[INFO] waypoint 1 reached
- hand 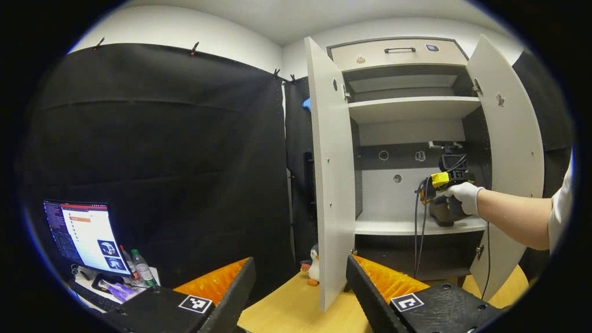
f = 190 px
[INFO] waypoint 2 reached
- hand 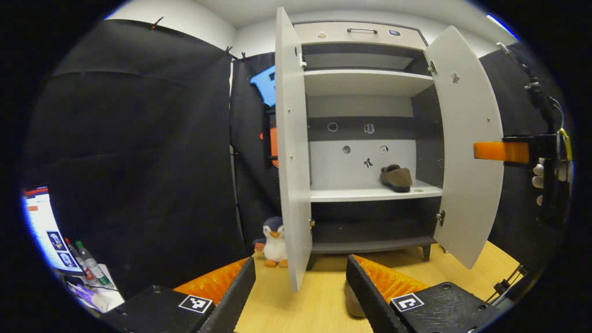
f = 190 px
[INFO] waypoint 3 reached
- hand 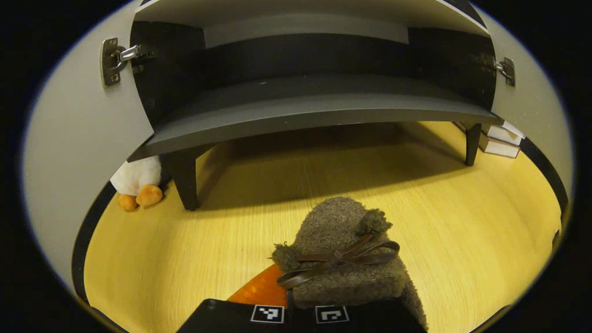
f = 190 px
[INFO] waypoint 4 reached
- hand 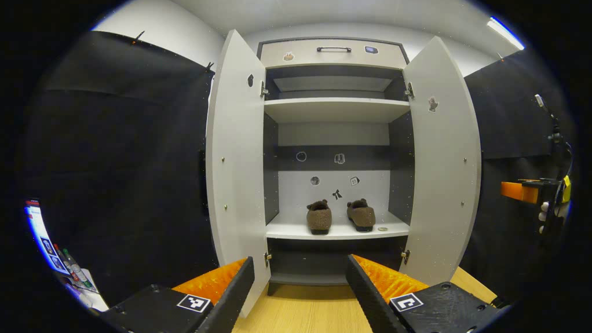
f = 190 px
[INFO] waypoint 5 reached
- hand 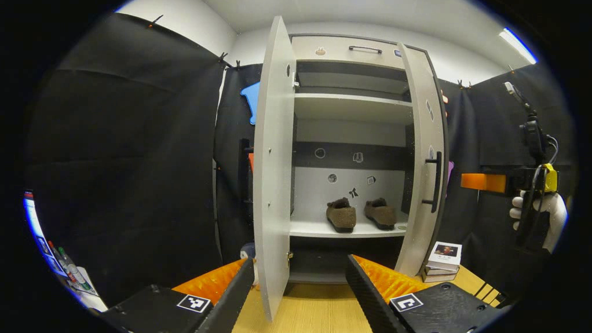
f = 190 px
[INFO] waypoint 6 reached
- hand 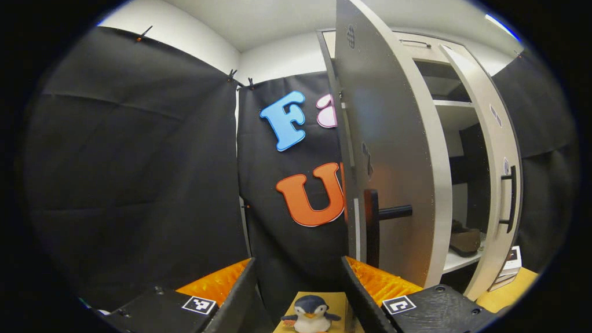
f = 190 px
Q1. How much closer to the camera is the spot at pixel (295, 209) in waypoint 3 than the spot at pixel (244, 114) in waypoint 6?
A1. 89.4 cm

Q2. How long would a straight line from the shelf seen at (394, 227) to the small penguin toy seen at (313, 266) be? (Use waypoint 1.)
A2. 44.7 cm

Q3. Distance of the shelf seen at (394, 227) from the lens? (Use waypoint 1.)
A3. 56.0 cm

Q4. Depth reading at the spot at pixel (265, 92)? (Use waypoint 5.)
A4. 29.1 cm

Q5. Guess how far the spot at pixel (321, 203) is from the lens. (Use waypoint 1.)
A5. 36.7 cm

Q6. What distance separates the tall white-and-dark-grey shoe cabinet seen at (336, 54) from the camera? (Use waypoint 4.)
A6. 53.3 cm

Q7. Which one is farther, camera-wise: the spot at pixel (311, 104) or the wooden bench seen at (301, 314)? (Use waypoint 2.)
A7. the spot at pixel (311, 104)

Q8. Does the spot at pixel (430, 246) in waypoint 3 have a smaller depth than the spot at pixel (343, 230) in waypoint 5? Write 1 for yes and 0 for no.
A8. 1

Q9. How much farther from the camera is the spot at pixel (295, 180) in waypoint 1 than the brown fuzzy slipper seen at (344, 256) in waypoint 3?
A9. 129.7 cm

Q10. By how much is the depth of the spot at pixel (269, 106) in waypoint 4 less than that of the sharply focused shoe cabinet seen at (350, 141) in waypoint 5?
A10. 21.6 cm

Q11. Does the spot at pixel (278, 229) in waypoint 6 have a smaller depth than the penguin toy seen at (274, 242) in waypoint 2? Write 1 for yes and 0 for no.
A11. 0

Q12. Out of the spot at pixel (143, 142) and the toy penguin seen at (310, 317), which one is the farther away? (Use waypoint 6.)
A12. the spot at pixel (143, 142)

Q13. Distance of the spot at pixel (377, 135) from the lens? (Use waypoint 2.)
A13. 82.4 cm

